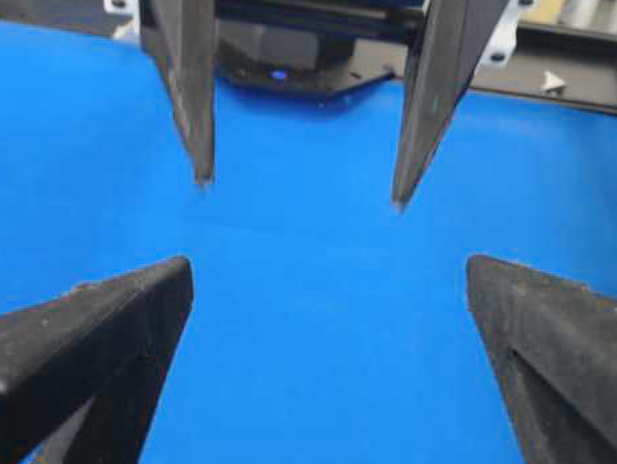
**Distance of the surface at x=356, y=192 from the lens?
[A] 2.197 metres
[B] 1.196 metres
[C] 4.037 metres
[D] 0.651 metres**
[D]

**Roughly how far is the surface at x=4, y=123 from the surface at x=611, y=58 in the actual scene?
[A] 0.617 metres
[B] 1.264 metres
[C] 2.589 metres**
[A]

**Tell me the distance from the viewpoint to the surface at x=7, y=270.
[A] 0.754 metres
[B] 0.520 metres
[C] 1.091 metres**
[B]

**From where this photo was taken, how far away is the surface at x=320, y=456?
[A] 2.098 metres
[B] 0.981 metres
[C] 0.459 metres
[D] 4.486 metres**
[C]

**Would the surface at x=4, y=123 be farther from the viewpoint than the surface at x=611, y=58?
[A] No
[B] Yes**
[A]

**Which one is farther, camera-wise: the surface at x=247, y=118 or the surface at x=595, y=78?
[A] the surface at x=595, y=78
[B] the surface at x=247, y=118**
[A]

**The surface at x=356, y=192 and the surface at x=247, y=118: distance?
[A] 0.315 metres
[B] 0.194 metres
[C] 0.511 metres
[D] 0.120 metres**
[D]

